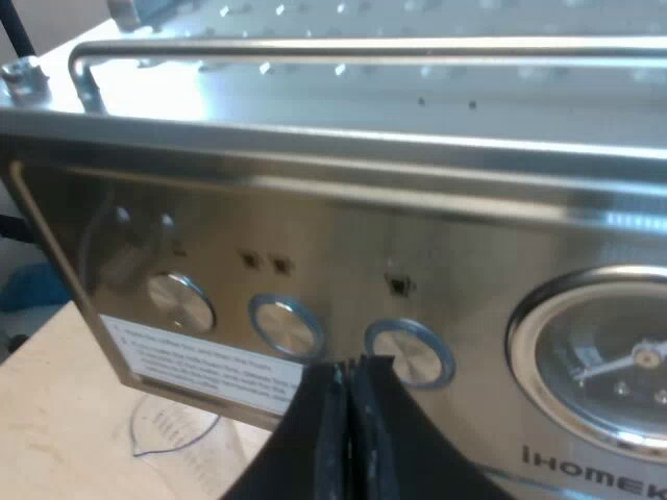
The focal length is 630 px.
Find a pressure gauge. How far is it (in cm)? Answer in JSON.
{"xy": [616, 365], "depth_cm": 11.5}
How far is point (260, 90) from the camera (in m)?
0.127
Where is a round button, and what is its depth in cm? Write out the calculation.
Pixel: (410, 354)
Opposite edges: (375, 323), (448, 382)
Span in pixels = √((448 - 375)² + (382 - 323)²) = 94 px
Actual span ≈ 2.0 cm
Distance from the camera = focal length × actual span / span in pixels = 630 × 2.0 / 94 = 13.4 cm
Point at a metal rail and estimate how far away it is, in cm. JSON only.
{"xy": [365, 47], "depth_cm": 11.7}
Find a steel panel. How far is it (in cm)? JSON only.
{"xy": [365, 240], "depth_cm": 11.7}
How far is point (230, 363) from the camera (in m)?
0.166
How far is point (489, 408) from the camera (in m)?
0.132
